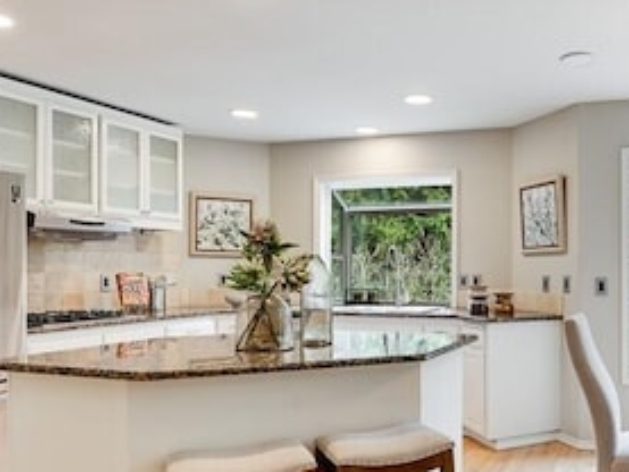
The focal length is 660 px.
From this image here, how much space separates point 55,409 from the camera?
244 cm

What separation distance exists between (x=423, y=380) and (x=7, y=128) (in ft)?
9.62

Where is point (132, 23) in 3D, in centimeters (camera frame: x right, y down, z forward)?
(-77, -94, 330)

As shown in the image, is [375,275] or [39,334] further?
[375,275]

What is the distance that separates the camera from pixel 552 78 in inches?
143

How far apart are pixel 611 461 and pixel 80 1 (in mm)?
2872

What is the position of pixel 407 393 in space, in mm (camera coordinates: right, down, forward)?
(374, 625, 2542)

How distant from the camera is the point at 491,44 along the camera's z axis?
3173 mm

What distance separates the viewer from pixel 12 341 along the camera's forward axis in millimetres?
3669

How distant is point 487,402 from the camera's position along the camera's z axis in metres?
4.11

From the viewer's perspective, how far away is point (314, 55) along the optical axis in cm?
353

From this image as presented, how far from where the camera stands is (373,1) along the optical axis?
2793 mm

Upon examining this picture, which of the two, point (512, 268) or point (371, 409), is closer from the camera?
point (371, 409)

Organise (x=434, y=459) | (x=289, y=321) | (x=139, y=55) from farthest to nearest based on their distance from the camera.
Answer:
1. (x=139, y=55)
2. (x=289, y=321)
3. (x=434, y=459)

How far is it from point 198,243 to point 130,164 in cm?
97

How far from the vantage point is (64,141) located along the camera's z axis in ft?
15.1

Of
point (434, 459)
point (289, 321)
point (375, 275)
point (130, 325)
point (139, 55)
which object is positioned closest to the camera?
point (434, 459)

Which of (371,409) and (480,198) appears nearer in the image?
(371,409)

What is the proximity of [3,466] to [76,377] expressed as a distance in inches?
62.1

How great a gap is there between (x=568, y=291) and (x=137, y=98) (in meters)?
3.09

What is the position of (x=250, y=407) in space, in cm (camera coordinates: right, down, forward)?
(-21, 61, 240)

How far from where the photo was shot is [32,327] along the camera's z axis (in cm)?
393

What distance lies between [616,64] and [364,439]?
242 cm
